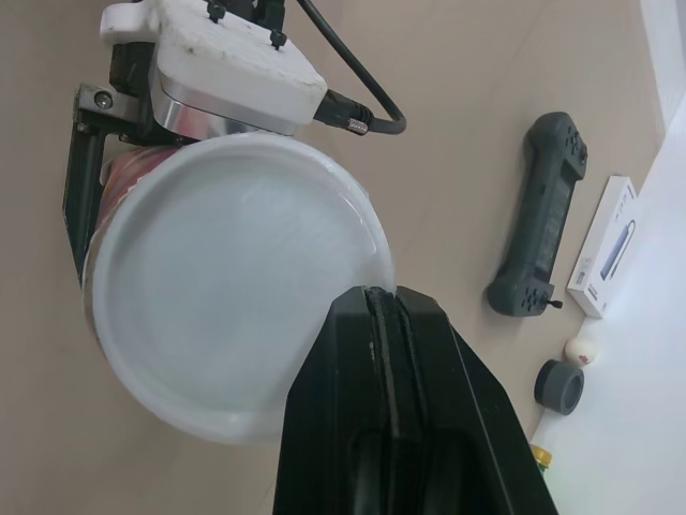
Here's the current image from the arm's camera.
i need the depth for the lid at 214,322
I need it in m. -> 0.098 metres
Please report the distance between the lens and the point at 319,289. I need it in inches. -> 4.0 inches
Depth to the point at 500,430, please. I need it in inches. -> 2.3 inches
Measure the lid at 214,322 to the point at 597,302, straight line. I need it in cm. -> 60.5 centimetres
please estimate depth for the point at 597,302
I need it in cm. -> 57.1 centimetres
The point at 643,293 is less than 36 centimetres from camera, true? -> no
